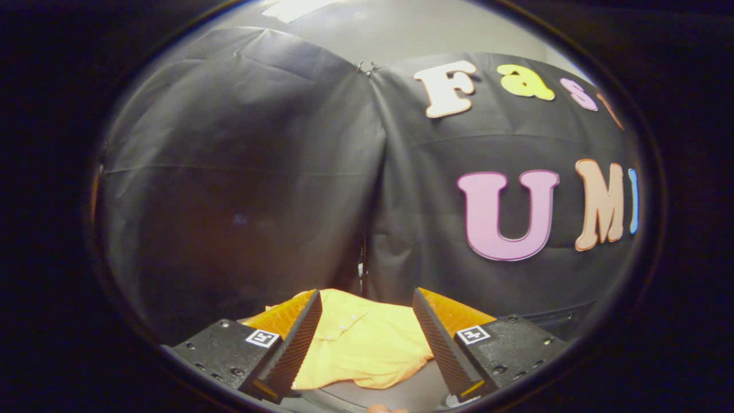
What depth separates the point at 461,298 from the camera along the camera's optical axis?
471 millimetres

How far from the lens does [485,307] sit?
418 mm

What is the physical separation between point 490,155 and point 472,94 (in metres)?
0.25

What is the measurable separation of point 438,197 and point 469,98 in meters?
0.39

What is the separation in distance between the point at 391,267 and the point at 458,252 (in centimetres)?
21.9

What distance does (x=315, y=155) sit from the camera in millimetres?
442

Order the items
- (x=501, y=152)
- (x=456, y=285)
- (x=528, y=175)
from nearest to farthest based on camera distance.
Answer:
1. (x=528, y=175)
2. (x=501, y=152)
3. (x=456, y=285)

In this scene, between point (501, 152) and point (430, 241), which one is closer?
point (501, 152)

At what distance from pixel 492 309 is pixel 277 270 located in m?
0.61

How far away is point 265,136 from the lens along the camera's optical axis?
33.1cm

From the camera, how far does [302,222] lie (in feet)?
1.42

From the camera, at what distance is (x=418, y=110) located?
1.723ft

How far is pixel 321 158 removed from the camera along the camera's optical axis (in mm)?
457

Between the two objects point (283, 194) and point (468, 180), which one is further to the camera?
point (468, 180)

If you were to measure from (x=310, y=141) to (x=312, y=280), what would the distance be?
0.41 meters

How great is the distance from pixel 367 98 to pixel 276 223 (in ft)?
1.90

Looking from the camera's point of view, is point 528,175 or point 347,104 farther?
point 347,104

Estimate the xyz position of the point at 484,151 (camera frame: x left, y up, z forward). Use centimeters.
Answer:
(-30.5, 19.7, 41.9)

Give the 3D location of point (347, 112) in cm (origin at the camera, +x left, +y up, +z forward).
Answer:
(7.9, 36.9, 50.8)

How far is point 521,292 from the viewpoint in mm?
356

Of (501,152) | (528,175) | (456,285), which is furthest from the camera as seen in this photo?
(456,285)

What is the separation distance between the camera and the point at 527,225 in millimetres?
357

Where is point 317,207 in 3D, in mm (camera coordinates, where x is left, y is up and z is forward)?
(139, 18, 462)
